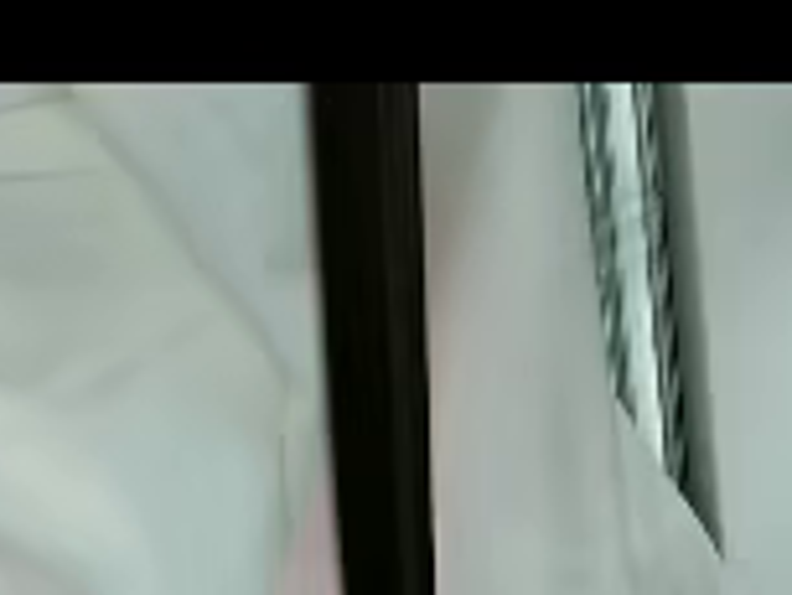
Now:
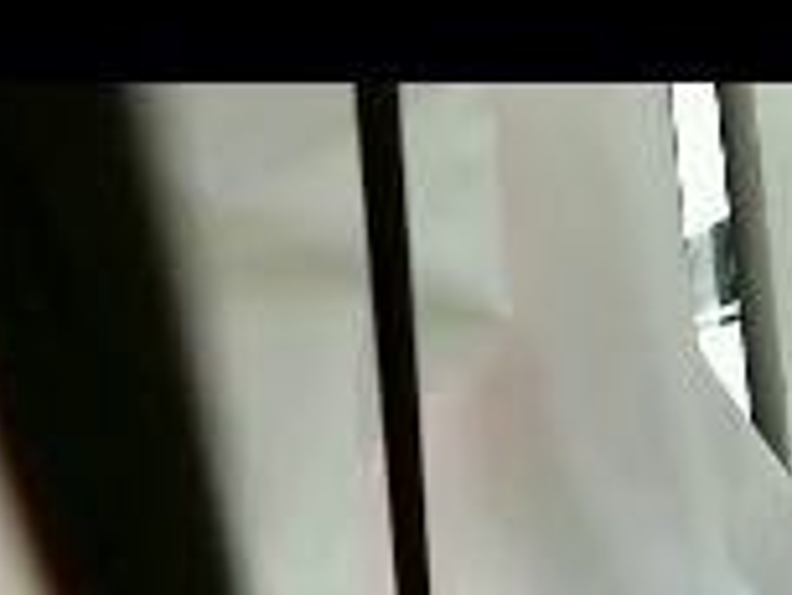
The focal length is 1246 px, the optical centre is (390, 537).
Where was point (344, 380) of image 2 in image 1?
[275, 316]
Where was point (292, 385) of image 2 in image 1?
[225, 320]
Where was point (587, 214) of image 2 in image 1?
[516, 160]
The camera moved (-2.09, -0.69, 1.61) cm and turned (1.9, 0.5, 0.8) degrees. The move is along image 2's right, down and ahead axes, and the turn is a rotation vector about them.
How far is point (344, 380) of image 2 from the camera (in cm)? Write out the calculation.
In image 1: (275, 316)
Lens distortion: small
With the camera's turn undone = (275, 316) rotated by (-1.9, -0.5, -0.8) degrees = (262, 360)
Parallax in x = 262 - 344 = -82 px
Pixels from centre = 262 - 390 = -128 px
Depth = (focal length * move right - pixels from centre * move ahead) / parallax = (1246 * (-2.09) - (-128) * 1.61) / (-82) = (-2604.14 - (-206.08)) / (-82) = -2398.06 / (-82) = 29.2 cm
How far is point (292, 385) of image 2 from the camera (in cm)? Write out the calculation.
In image 1: (225, 320)
Lens distortion: small
With the camera's turn undone = (225, 320) rotated by (-1.9, -0.5, -0.8) degrees = (212, 364)
Parallax in x = 212 - 292 = -80 px
Pixels from centre = 212 - 390 = -178 px
Depth = (focal length * move right - pixels from centre * move ahead) / parallax = (1246 * (-2.09) - (-178) * 1.61) / (-80) = (-2604.14 - (-286.58)) / (-80) = -2317.56 / (-80) = 29.0 cm
